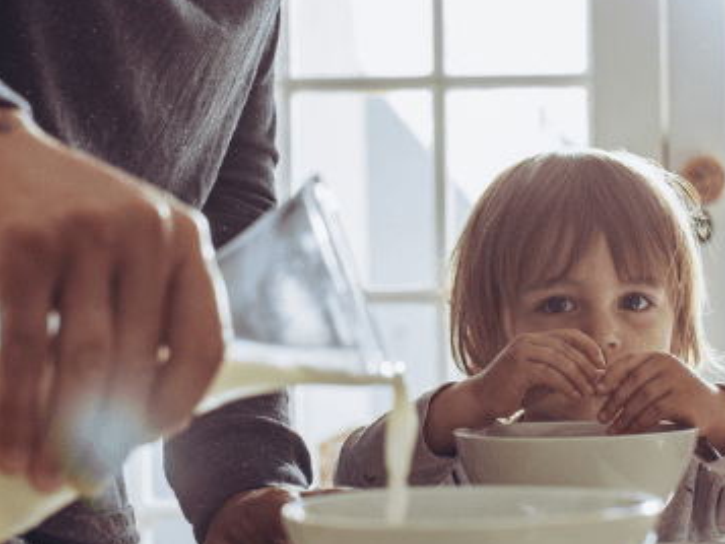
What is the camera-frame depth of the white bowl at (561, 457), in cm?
87.8
